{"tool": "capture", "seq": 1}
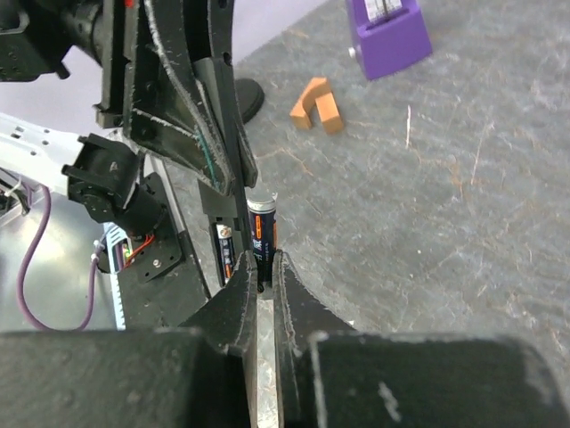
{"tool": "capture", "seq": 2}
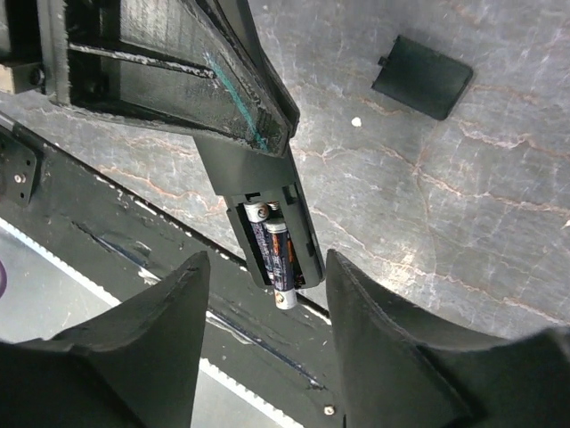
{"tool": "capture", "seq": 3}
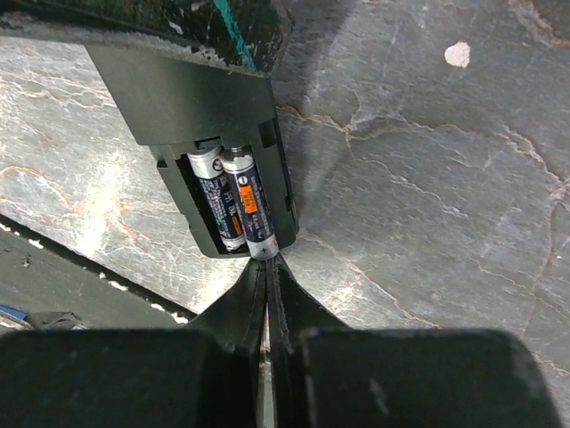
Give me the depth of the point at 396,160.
12.5 centimeters

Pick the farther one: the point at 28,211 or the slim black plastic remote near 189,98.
the point at 28,211

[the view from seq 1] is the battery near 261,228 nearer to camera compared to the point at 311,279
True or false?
true

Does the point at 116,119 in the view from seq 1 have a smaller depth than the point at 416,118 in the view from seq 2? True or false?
true

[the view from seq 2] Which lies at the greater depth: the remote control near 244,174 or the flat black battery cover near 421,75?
the flat black battery cover

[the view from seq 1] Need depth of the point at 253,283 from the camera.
10.8 centimeters

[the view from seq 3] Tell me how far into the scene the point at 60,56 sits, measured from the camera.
12.0 centimeters

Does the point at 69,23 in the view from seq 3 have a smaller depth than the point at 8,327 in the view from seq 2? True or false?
true

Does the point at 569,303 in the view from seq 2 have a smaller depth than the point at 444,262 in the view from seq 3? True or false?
false

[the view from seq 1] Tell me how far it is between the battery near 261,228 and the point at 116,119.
15.7 centimeters

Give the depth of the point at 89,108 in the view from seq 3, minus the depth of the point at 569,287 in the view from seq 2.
-14.1 centimeters

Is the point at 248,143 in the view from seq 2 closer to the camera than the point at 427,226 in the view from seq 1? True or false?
true

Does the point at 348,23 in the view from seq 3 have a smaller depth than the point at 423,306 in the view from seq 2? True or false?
true

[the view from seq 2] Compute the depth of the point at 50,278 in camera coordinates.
43.4 centimeters

